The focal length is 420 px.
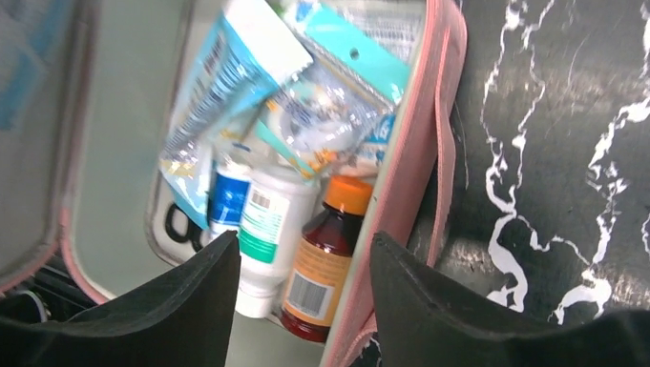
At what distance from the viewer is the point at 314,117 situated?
0.798 ft

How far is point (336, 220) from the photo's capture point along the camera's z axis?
24.6 cm

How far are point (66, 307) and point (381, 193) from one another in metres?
0.41

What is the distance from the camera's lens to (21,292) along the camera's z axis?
441 millimetres

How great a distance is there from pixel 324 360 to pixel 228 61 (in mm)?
190

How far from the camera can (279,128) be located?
0.836ft

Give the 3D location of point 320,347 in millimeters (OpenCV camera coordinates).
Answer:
(-3, 106, 265)

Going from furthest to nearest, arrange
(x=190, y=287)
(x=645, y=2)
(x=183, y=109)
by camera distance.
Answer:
1. (x=183, y=109)
2. (x=645, y=2)
3. (x=190, y=287)

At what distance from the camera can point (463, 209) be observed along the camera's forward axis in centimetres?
25.7

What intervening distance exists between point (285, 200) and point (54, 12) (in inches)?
7.02

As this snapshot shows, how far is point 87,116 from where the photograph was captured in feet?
0.93

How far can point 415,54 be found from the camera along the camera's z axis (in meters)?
0.17

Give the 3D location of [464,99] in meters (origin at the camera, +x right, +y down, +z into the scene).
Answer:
(0.084, -0.051, 0.253)

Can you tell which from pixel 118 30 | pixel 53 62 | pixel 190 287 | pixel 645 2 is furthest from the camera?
pixel 118 30

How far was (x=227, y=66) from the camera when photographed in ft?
0.87

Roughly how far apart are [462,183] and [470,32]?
0.295ft

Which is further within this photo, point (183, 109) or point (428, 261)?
point (183, 109)

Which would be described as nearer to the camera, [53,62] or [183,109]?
[53,62]

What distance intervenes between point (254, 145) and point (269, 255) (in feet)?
0.25

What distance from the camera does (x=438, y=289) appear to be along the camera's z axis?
0.09m

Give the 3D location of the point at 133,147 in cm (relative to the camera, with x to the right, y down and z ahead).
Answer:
(-15.3, -2.9, 32.3)

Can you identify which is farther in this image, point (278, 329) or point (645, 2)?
point (278, 329)

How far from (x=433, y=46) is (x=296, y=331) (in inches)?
7.06
